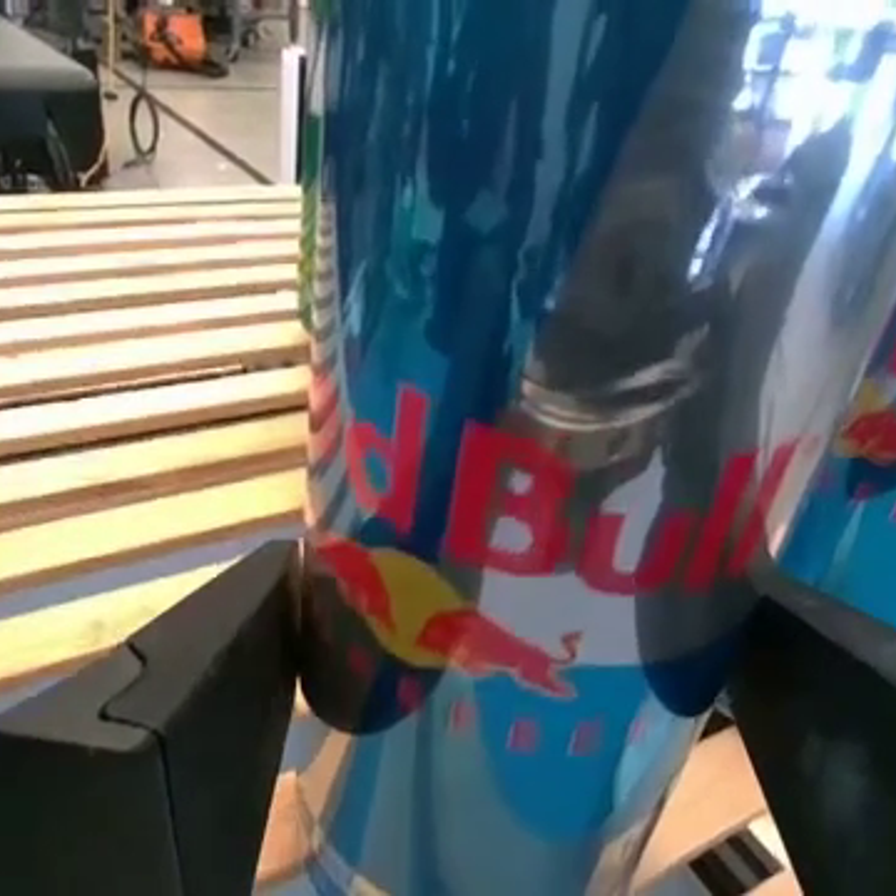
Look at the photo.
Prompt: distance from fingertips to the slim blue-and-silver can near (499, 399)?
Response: 1.9 in

